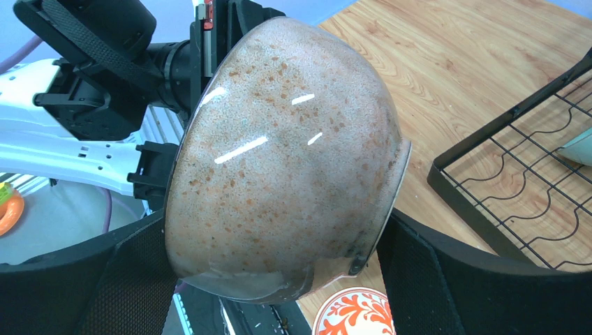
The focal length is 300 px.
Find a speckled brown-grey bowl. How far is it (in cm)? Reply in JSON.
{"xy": [290, 165], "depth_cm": 9.0}
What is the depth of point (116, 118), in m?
0.264
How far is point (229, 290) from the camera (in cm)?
10.3
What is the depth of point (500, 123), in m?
0.432
